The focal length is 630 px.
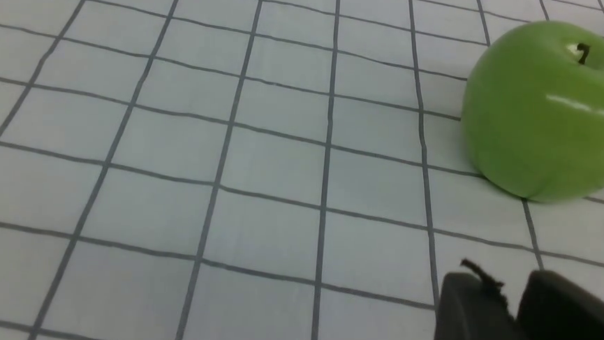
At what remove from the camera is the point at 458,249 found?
27.5cm

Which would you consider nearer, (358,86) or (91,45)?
(91,45)

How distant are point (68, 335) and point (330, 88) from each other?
0.603 ft

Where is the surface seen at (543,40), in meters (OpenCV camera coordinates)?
(0.102, -0.055, 0.276)

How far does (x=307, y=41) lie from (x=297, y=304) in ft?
0.567

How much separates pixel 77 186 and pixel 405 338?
141mm

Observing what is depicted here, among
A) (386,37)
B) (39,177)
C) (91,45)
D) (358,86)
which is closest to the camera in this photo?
(39,177)

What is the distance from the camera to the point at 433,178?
30.2 cm

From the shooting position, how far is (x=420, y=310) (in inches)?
9.78

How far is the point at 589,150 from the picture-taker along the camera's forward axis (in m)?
0.270

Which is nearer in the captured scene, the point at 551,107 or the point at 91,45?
the point at 551,107

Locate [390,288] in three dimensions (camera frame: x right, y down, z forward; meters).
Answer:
(0.035, 0.047, 0.252)

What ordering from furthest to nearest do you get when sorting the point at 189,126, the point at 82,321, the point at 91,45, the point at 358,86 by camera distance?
the point at 358,86 > the point at 91,45 > the point at 189,126 > the point at 82,321

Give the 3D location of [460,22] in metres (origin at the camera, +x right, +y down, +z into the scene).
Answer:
(0.100, -0.094, 0.409)

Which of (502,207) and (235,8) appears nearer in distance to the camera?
(502,207)

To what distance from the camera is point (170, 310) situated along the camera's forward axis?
0.729 ft

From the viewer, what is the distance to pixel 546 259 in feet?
0.930

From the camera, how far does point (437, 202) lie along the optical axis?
29.2 centimetres

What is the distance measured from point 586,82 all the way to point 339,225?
0.115 metres

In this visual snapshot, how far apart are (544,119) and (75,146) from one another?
0.646 ft

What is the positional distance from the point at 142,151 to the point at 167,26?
0.097 metres

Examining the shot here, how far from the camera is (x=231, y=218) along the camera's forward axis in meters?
0.257

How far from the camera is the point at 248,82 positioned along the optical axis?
0.320 metres
